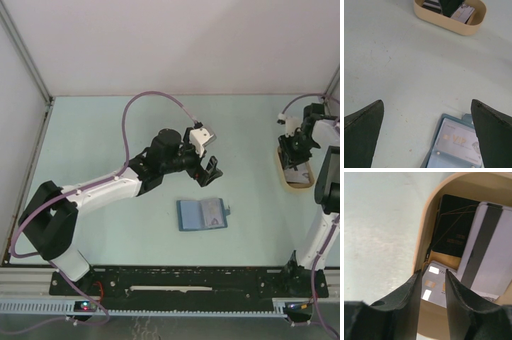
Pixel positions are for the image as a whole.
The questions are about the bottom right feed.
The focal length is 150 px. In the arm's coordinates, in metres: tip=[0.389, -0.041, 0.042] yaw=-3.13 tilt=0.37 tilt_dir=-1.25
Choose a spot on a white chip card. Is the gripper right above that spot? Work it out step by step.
White chip card: at (433, 289)
Spot straight below the gripper: (434, 266)
Gap right in the picture ~ 0.000 m
Gap up in the picture ~ -0.030 m
Picture right, in the arm's axes = (cos(yaw), sin(yaw)) = (cos(-3.13), sin(-3.13)) = (-1.000, -0.012)
Picture up, in the arm's axes = (-sin(yaw), cos(yaw)) = (0.012, -1.000)
Move = gap right * picture right + gap up * picture up = 0.000 * (-1.000, -0.012) + (-0.030) * (0.012, -1.000) = (0.000, 0.030) m
New position = tip + move = (0.389, -0.041) + (0.000, 0.030) = (0.389, -0.011) m
Distance to move = sqrt(0.000**2 + 0.030**2) = 0.030 m
Lined up (within 0.02 m)? 0.030 >= 0.02, so no
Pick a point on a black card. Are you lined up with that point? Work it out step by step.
Black card: at (453, 224)
Spot straight below the gripper: (434, 266)
Gap right in the picture ~ 0.016 m
Gap up in the picture ~ 0.043 m
Picture right, in the arm's axes = (cos(yaw), sin(yaw)) = (cos(-3.13), sin(-3.13)) = (-1.000, -0.012)
Picture up, in the arm's axes = (-sin(yaw), cos(yaw)) = (0.012, -1.000)
Move = gap right * picture right + gap up * picture up = 0.016 * (-1.000, -0.012) + 0.043 * (0.012, -1.000) = (-0.015, -0.043) m
New position = tip + move = (0.389, -0.041) + (-0.015, -0.043) = (0.374, -0.084) m
Distance to move = sqrt((-0.015)**2 + (-0.043)**2) = 0.046 m
Lined up (within 0.02 m)? 0.046 >= 0.02, so no
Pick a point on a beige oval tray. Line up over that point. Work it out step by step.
Beige oval tray: at (421, 245)
Spot straight below the gripper: (434, 266)
Gap right in the picture ~ -0.011 m
Gap up in the picture ~ 0.027 m
Picture right, in the arm's axes = (cos(yaw), sin(yaw)) = (cos(-3.13), sin(-3.13)) = (-1.000, -0.012)
Picture up, in the arm's axes = (-sin(yaw), cos(yaw)) = (0.012, -1.000)
Move = gap right * picture right + gap up * picture up = -0.011 * (-1.000, -0.012) + 0.027 * (0.012, -1.000) = (0.011, -0.027) m
New position = tip + move = (0.389, -0.041) + (0.011, -0.027) = (0.400, -0.068) m
Distance to move = sqrt(0.011**2 + (-0.027)**2) = 0.029 m
Lined up before the move (within 0.02 m)? 0.029 >= 0.02, so no
